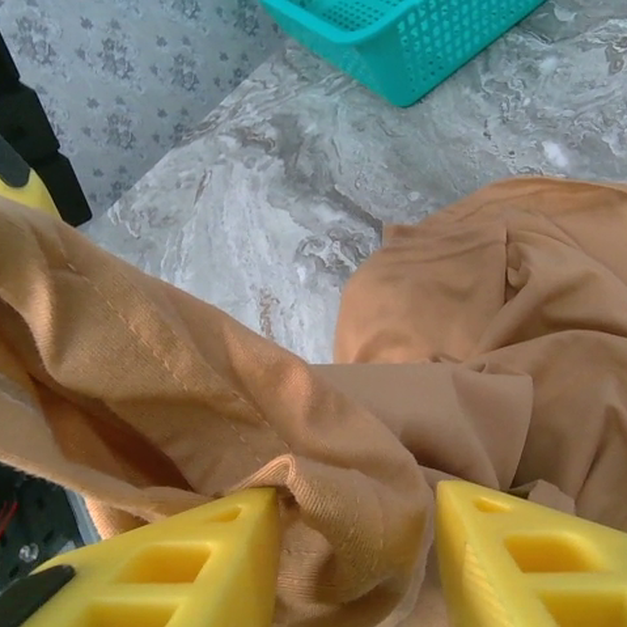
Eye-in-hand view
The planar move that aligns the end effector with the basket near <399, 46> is 4.1 centimetres right and 9.4 centimetres up.
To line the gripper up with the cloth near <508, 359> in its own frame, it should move 8.7 centimetres right and 7.2 centimetres down.
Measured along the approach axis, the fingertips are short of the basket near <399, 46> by 40.7 centimetres.
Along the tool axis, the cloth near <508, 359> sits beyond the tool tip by 17.8 centimetres.
